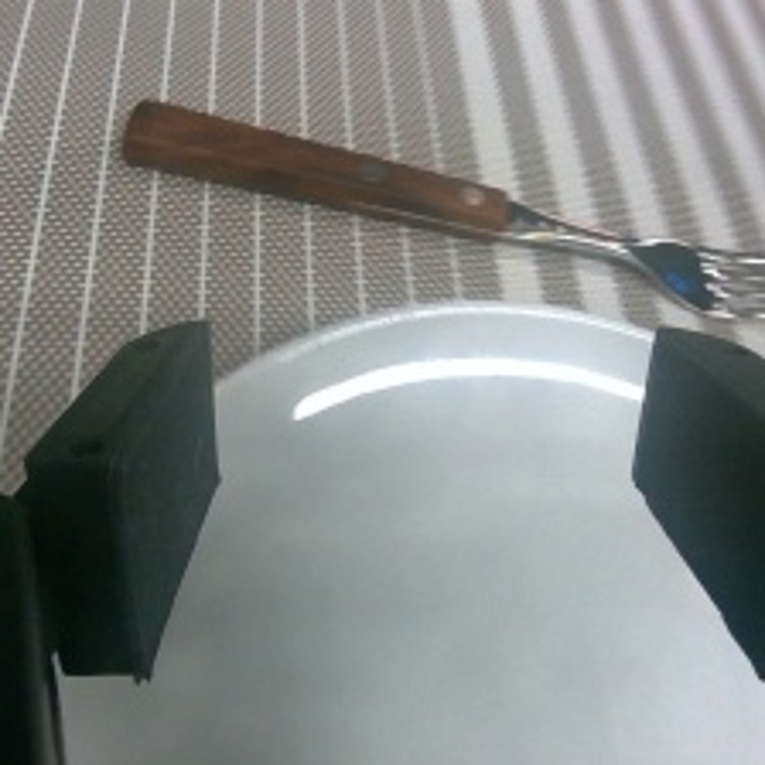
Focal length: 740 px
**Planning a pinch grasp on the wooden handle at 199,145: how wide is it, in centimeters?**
1.4 cm

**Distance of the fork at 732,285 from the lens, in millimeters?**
209 mm

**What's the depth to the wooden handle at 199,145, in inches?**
7.2 in

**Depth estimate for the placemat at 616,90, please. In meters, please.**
0.242 m

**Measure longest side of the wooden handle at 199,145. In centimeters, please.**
9.8 cm

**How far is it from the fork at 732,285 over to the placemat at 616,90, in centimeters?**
7.7 cm

